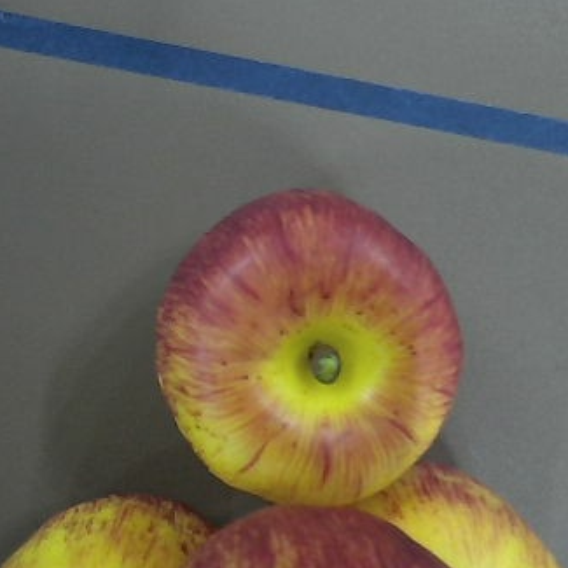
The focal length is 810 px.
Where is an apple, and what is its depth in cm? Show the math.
Position in the image: (310, 352)
Opposite edges: (198, 242), (415, 460)
Span in the image = √((415 − 198)² + (460 − 242)²) = 308 px
True span ≈ 6.3 cm
Distance from the camera = focal length × true span ÷ span in the image = 810 × 6.3 ÷ 308 = 16.6 cm
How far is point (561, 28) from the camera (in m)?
0.22
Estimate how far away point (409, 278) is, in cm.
16.3
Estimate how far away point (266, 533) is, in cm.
14.2
